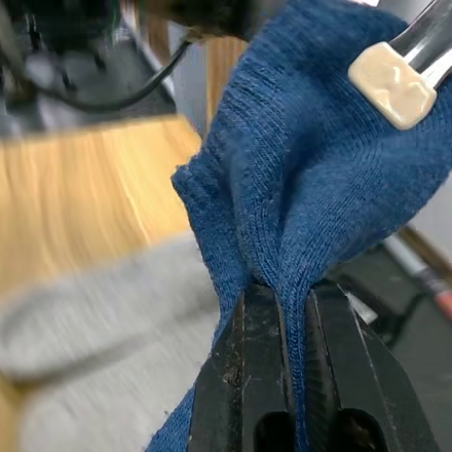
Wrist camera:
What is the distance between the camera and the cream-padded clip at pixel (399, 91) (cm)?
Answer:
10.6 cm from the camera.
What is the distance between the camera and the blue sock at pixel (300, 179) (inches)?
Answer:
Its depth is about 4.2 in.
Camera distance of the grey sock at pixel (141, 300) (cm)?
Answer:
Its depth is about 29.6 cm.
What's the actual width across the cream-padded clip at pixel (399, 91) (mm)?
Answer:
About 14 mm across.
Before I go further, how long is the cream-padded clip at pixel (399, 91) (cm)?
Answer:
I make the cream-padded clip at pixel (399, 91) about 2.4 cm.
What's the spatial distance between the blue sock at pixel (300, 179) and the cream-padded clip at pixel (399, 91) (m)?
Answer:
Estimated: 0.035 m.
